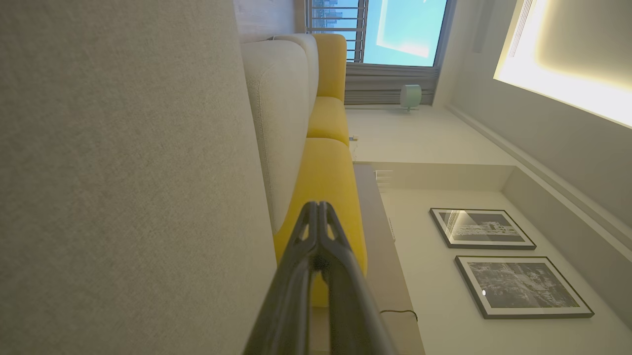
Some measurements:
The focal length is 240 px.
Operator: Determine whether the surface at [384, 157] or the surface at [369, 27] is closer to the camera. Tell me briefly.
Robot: The surface at [384, 157].
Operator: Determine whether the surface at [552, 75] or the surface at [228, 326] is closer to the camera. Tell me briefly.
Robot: The surface at [228, 326].
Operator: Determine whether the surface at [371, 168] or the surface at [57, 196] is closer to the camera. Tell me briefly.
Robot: The surface at [57, 196].
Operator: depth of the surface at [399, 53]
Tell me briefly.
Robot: The depth is 3.55 m.
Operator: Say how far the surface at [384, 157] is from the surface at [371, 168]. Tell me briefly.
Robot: I get 0.23 m.
